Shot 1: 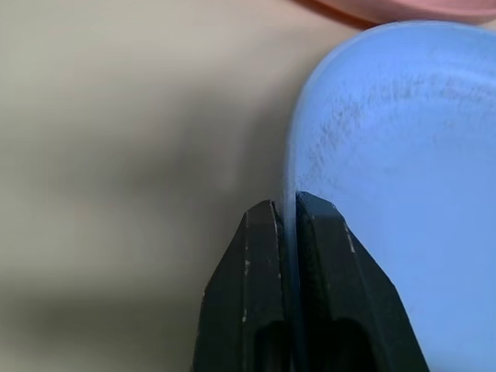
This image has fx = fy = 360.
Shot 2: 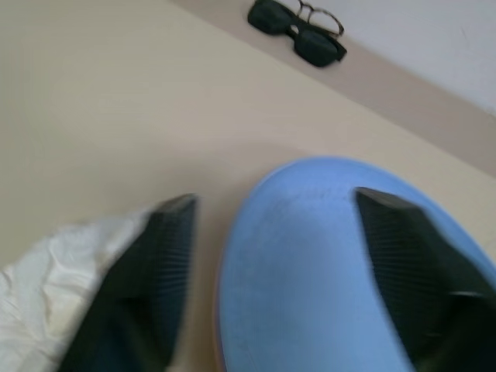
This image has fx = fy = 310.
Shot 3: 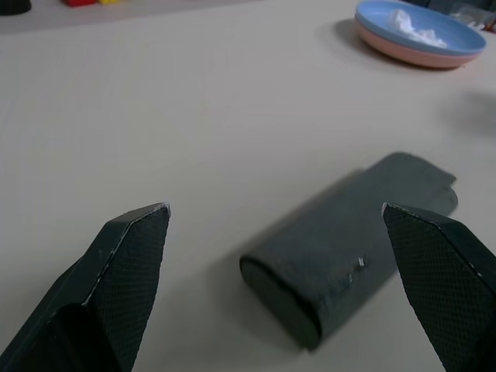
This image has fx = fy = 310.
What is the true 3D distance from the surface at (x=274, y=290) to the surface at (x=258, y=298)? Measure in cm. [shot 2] 1.1 cm.
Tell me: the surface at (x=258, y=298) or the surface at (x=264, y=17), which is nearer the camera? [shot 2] The surface at (x=258, y=298).
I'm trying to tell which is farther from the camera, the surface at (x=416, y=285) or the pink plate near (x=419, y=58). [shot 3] The pink plate near (x=419, y=58).
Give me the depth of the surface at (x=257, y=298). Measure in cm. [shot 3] 17.0 cm.
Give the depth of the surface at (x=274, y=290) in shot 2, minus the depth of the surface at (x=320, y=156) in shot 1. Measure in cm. 4.1 cm.
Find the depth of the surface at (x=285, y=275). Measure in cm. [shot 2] 17.0 cm.
